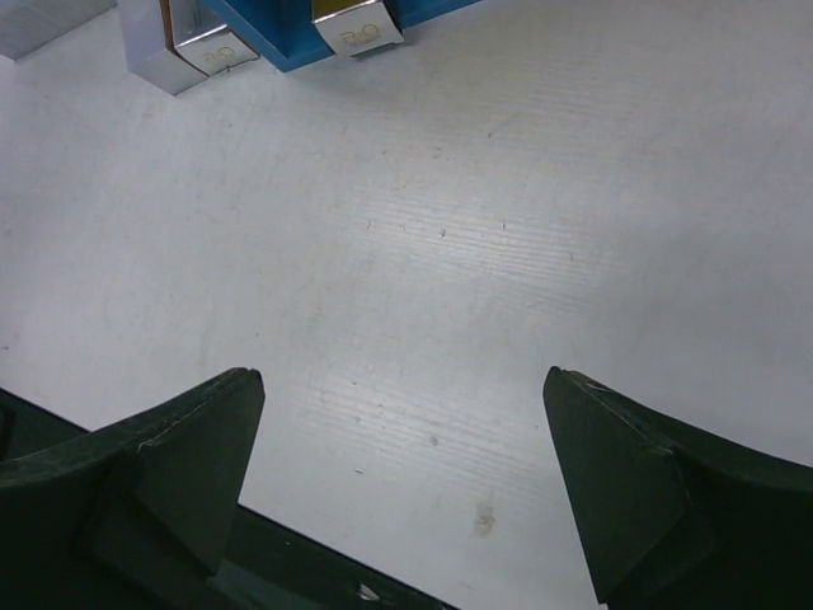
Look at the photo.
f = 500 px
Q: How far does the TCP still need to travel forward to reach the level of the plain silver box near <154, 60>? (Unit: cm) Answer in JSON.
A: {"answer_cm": 28.3}
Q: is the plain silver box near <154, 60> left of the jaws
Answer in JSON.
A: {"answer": true}
